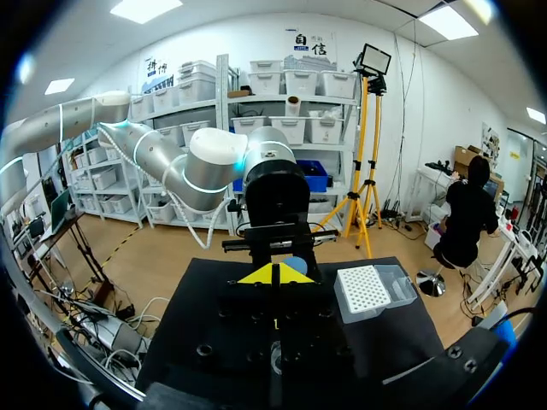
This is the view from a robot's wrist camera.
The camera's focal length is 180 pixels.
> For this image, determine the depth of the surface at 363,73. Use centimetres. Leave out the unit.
102.4
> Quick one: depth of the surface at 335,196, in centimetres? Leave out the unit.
206.7
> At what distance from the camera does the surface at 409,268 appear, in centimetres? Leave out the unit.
129.6
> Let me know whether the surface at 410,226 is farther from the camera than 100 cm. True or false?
True.
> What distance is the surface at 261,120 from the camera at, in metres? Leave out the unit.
1.400
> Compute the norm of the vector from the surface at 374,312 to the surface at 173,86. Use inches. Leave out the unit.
80.6
